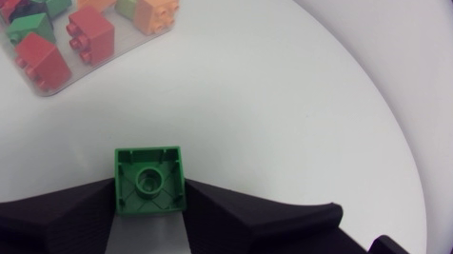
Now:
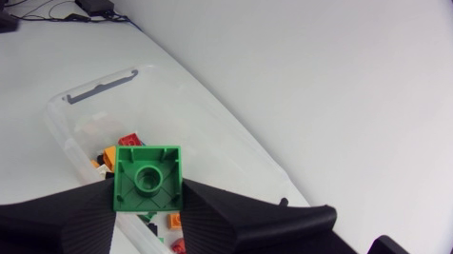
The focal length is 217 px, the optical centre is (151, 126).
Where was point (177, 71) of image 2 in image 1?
out of view
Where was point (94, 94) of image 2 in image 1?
out of view
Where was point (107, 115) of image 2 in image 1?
out of view
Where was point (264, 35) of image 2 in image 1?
out of view
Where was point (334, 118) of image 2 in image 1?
out of view
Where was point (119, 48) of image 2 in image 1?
out of view
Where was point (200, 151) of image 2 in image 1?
out of view
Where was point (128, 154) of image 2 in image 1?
on the gripper
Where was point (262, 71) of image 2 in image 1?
out of view
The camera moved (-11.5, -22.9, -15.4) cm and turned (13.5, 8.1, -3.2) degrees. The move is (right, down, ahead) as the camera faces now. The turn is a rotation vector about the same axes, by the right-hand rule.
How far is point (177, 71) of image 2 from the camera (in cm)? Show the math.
Match in image 1: out of view, so can't triangulate
Estimated depth ~ 66.5 cm
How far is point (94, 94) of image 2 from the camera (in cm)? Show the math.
Match in image 1: out of view, so can't triangulate
Estimated depth ~ 28.9 cm
